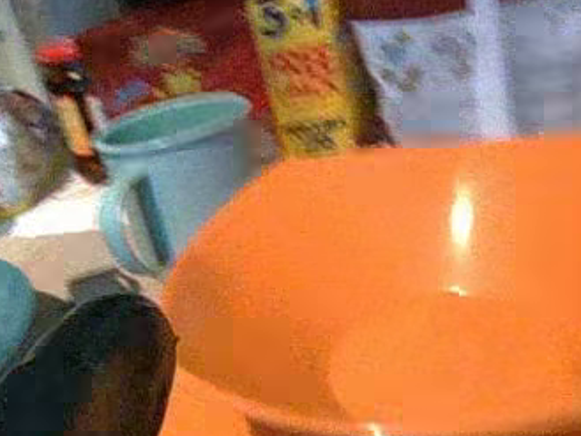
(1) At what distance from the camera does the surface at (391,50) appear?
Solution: 405 mm
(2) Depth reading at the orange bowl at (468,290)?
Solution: 273 mm
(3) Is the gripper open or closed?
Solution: It cannot be determined from this photo whether the gripper is open or closed.
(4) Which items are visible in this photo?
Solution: An orange bowl, a blue-green mug, a yellow container, a bottle with a red cap, and a dark rounded object.
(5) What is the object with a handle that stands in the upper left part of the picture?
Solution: It is a light blue-green mug.
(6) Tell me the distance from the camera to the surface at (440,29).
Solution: 388 mm
